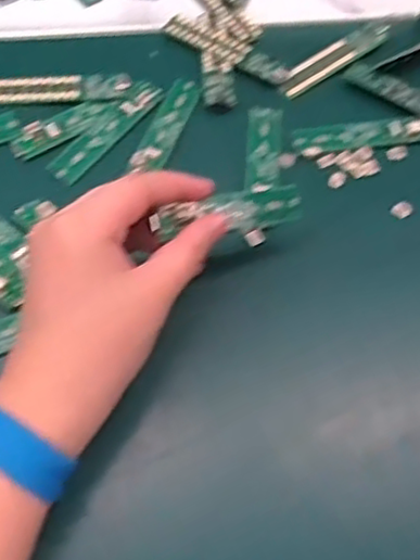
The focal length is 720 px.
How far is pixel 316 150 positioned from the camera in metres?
0.418

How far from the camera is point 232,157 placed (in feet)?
1.350

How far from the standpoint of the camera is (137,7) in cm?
46.2

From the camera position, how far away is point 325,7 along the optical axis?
498 mm

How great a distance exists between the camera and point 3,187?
1.277ft

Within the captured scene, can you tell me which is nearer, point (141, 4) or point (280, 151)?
point (280, 151)

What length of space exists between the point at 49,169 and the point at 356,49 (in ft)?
0.681

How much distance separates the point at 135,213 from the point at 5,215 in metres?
0.111

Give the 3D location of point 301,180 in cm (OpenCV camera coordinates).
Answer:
(5.2, -5.7, 41.0)

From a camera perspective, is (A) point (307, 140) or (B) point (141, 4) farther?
(B) point (141, 4)

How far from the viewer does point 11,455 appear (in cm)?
27.7

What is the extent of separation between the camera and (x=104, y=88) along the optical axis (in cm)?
41.9

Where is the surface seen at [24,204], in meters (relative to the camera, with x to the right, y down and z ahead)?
(-0.101, -0.041, 0.385)

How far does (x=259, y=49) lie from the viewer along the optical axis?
44.8cm

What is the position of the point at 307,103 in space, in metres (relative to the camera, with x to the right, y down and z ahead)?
(0.059, -0.106, 0.434)

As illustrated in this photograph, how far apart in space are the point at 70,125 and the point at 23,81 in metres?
0.042

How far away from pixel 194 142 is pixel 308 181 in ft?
0.226

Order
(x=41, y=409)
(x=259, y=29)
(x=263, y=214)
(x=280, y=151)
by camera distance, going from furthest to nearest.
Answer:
(x=259, y=29) > (x=280, y=151) > (x=263, y=214) > (x=41, y=409)

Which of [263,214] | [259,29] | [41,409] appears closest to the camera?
[41,409]

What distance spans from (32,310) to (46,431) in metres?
0.050

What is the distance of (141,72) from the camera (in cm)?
43.9

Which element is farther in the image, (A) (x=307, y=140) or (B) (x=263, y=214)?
(A) (x=307, y=140)

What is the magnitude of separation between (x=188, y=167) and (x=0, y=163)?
0.105m
